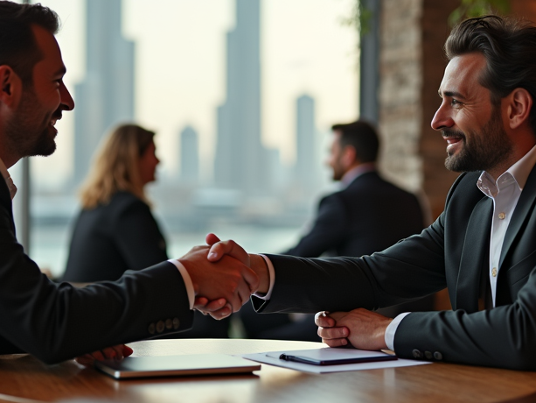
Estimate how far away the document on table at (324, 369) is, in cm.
159.8
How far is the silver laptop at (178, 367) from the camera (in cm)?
152.1
